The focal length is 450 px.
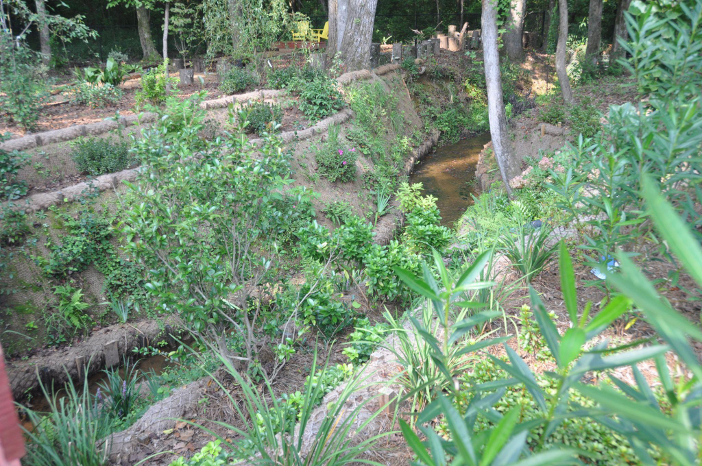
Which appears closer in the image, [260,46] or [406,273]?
[406,273]

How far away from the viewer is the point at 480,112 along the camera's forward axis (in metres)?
13.4

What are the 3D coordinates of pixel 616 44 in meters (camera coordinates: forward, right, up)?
(11.99, 7.04, 4.99)

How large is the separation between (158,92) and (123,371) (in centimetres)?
467

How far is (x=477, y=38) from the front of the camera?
51.5 ft

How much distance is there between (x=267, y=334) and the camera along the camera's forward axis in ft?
11.8

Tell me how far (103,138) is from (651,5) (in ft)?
21.8

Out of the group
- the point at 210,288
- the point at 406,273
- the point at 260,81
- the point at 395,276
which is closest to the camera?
the point at 406,273

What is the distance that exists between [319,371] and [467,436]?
2.42 metres

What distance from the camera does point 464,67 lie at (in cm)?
1398

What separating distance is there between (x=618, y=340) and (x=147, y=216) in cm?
309

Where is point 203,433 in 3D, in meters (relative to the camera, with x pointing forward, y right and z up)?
(3.04, -0.99, -1.35)

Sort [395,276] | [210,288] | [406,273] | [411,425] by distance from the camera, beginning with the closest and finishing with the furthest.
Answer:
[406,273]
[411,425]
[210,288]
[395,276]

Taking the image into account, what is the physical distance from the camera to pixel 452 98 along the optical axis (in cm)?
1339

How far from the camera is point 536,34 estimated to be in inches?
690

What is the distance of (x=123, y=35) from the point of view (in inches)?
578

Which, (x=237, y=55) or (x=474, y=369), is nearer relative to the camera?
(x=474, y=369)

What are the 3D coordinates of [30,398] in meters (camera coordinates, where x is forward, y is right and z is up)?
(4.36, -3.09, -1.60)

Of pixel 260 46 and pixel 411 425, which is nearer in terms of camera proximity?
pixel 411 425

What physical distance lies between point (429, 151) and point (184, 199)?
9.12 metres

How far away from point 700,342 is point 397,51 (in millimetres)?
11494

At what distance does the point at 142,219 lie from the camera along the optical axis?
2924 millimetres

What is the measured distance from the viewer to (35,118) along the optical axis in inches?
258
